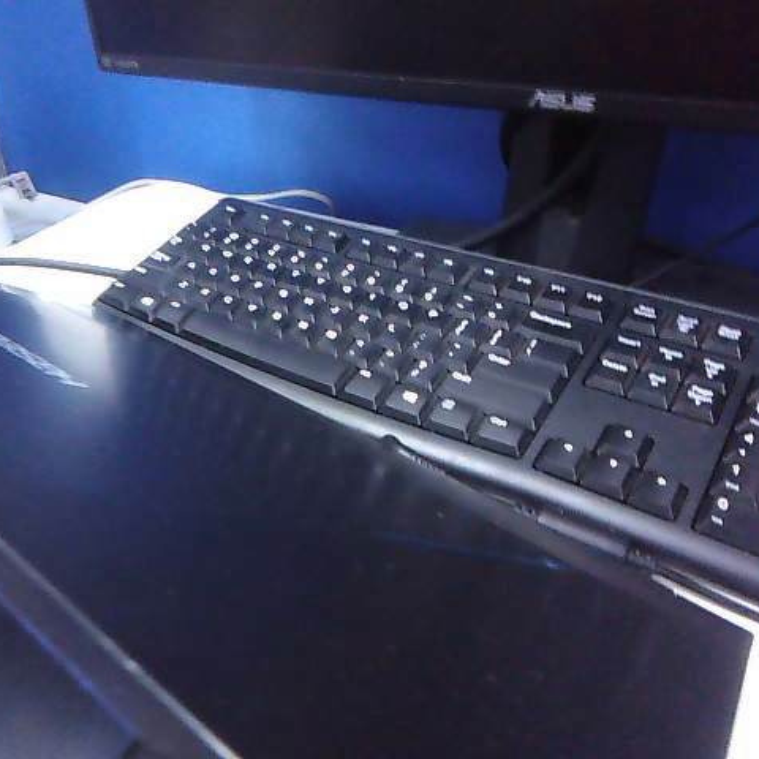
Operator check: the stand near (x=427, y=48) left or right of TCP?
right
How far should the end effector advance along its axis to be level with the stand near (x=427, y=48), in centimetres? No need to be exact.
approximately 33 centimetres
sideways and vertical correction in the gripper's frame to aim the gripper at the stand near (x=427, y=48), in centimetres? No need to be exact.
right by 8 centimetres, then up by 3 centimetres
